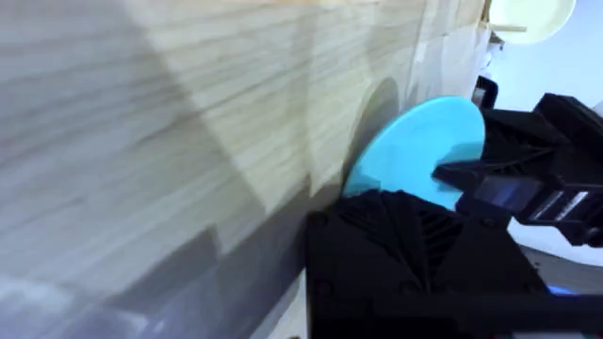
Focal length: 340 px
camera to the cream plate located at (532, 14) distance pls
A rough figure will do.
54 cm
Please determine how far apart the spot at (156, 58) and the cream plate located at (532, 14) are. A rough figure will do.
66 cm
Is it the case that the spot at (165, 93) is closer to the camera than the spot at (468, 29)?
Yes
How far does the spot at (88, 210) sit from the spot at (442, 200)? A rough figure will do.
22 cm
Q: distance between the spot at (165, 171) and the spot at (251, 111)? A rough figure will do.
3 cm
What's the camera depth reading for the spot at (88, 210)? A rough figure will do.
6 cm
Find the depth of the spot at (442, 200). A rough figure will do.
23 cm
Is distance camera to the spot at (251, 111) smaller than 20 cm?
Yes
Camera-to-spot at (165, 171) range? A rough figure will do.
8 cm
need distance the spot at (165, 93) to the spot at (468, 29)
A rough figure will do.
51 cm
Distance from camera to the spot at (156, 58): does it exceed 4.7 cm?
Yes
